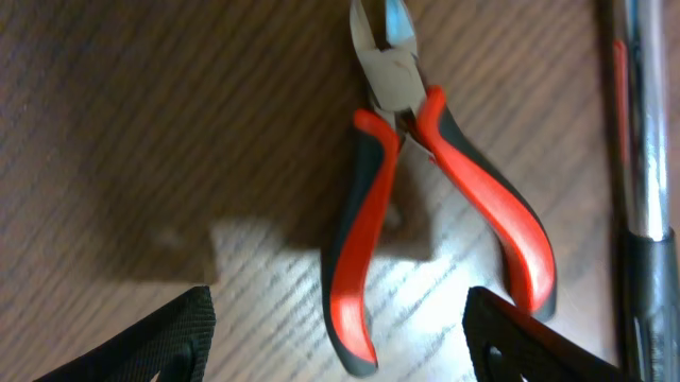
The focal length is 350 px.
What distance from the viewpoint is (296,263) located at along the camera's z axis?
10.7 centimetres

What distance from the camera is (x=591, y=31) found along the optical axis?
0.310ft

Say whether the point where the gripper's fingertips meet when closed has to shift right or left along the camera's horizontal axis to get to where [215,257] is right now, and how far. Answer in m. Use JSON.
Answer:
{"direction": "left", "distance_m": 0.037}

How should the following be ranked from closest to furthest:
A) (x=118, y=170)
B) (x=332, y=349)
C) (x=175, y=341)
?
(x=175, y=341)
(x=118, y=170)
(x=332, y=349)

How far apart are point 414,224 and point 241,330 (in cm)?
6.6

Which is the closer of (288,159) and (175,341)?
(175,341)

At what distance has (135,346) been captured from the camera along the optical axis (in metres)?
0.062

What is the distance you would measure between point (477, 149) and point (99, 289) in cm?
12.2

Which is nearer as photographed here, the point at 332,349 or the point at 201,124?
the point at 201,124

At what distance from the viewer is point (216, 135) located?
95 mm

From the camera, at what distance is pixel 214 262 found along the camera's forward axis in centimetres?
10.5

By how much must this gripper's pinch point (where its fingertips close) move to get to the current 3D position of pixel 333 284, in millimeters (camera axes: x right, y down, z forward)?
(-1, -8, 4)

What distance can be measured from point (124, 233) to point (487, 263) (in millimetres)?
112

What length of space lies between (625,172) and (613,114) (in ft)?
0.059

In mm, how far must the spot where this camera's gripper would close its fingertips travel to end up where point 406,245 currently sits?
31

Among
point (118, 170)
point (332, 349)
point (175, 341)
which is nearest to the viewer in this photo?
point (175, 341)

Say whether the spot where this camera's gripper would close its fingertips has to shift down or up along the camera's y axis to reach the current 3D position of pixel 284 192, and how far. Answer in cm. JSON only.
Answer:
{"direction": "up", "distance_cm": 3.4}

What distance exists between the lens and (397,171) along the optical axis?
10.1cm

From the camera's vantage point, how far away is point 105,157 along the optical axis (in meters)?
0.094

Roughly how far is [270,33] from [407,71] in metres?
0.037

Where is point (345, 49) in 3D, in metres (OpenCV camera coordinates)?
(0.002, -0.037, 0.091)

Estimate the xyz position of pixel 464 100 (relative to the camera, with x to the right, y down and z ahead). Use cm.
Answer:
(3.6, -2.5, 9.7)

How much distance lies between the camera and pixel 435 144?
91mm

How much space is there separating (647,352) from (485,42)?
118mm

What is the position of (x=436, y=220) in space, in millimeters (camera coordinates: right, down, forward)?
(31, 10, 107)

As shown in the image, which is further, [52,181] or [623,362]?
[623,362]

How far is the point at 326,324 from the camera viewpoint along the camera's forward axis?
107 millimetres
